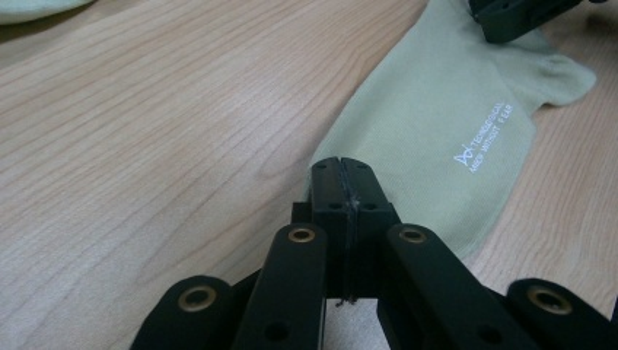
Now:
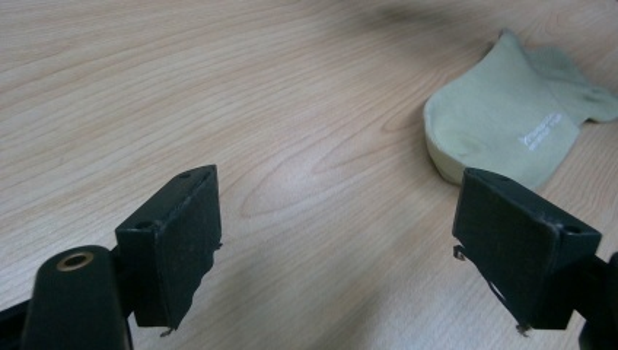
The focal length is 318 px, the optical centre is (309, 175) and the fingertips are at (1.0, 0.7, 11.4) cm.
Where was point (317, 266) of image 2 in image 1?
out of view
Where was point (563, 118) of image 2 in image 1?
[514, 109]
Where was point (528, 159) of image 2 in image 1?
[470, 188]
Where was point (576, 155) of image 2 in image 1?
[534, 163]
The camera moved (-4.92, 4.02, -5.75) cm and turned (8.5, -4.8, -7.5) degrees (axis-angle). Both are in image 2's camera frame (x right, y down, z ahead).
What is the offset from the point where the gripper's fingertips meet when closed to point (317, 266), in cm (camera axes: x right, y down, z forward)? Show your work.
Match in image 1: out of view, so can't triangulate
Estimated depth ~ 12.2 cm
Right of the camera = (x - centre x) * depth / focal length = (317 - 309) * 12.2 / 318 = 0.3 cm
Down from the camera = (y - centre y) * depth / focal length = (266 - 175) * 12.2 / 318 = 3.5 cm
Offset = (right, down, depth) - fingertips = (0.3, 3.5, 12.2) - (1.0, 0.7, 11.4) = (-0.7, 2.8, 0.8) cm
Is that point where the fingertips would close? no
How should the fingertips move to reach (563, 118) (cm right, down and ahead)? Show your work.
Match in image 1: (514, 109)
Lens distortion: small
With the camera's turn undone = (514, 109) rotated by (-8.5, 4.8, 7.5) degrees = (555, 185)
Shift in y = 185 - 118 = 67 px
Pixels from centre = 185 - 175 = 10 px
Depth = (focal length * move down - pixels from centre * move ahead) / shift = (318 * 4.02 - 10 * (-5.75)) / 67 = (1278.36 - (-57.5)) / 67 = 1335.86 / 67 = 19.9 cm
Right of the camera ~ 16.1 cm
Down from the camera ~ -3.6 cm
Offset = (right, down, depth) - fingertips = (16.1, -3.6, 19.9) - (1.0, 0.7, 11.4) = (15.1, -4.3, 8.5) cm
Is that point where the fingertips would close? no
